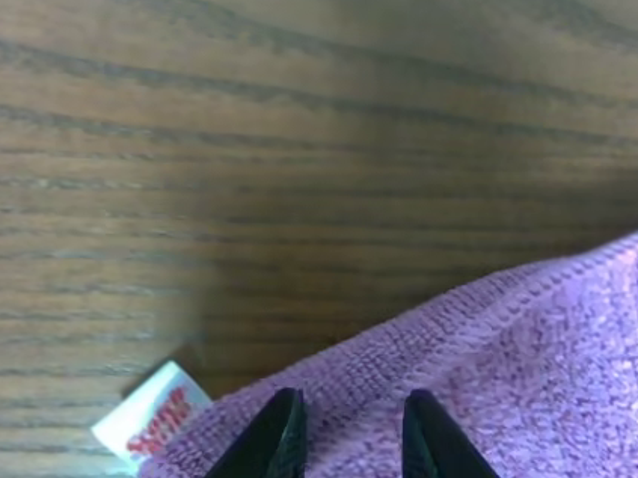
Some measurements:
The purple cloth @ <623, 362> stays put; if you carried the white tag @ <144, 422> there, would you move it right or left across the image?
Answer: Right.
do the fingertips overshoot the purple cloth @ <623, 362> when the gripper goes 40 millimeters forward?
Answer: Yes.
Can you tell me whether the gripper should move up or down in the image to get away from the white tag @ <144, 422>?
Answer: Up.
